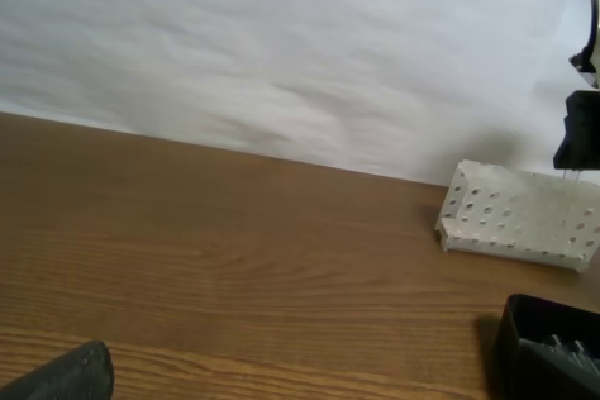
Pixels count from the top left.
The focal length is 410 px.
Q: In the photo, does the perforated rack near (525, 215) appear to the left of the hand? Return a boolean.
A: False
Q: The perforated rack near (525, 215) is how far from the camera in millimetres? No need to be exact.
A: Around 461mm
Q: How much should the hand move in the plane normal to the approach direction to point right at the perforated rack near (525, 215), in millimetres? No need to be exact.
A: Right 222mm, then down 132mm
